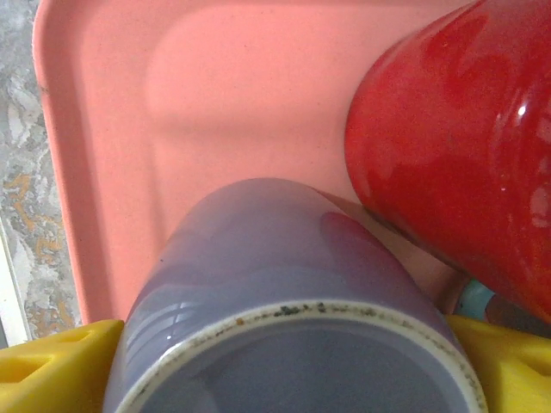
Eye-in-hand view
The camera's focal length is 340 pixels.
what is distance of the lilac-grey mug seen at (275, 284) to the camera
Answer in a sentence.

In camera coordinates, the lilac-grey mug seen at (275, 284) has a depth of 0.062 m.

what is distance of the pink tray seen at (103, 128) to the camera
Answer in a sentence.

In camera coordinates, the pink tray seen at (103, 128) has a depth of 0.122 m.

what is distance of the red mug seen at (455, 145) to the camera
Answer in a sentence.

In camera coordinates, the red mug seen at (455, 145) has a depth of 0.067 m.

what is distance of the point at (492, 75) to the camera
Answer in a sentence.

In camera coordinates, the point at (492, 75) has a depth of 0.062 m.

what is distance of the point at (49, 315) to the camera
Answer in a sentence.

In camera coordinates, the point at (49, 315) has a depth of 0.139 m.

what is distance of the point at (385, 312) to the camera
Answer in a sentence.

In camera coordinates, the point at (385, 312) has a depth of 0.061 m.

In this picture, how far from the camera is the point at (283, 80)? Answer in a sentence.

The image puts the point at (283, 80) at a depth of 0.126 m.

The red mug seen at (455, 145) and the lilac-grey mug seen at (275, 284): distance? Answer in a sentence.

A string stretched from the red mug seen at (455, 145) to the lilac-grey mug seen at (275, 284) would measure 0.045 m.

